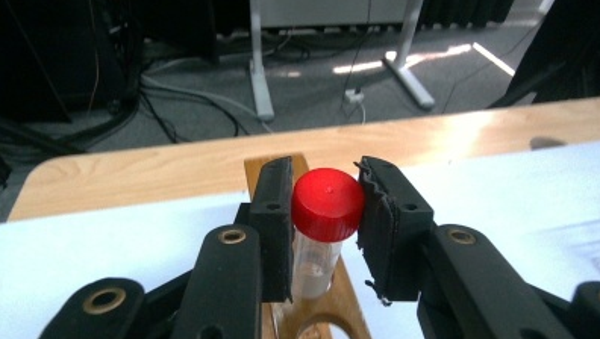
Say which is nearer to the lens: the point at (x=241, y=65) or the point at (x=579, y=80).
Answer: The closer one is the point at (x=579, y=80).
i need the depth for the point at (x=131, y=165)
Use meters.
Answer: Roughly 0.32 m.
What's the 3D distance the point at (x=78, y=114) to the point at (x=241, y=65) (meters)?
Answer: ~0.79 m
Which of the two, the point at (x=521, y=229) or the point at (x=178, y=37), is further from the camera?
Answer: Farther: the point at (x=178, y=37)
